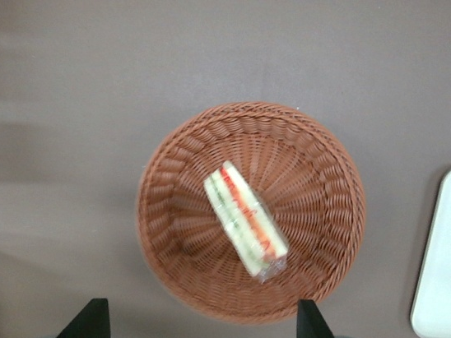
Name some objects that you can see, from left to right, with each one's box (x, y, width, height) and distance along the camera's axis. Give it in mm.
- brown wicker basket: [137, 102, 228, 221], 436 mm
- wrapped sandwich: [204, 161, 85, 121], 348 mm

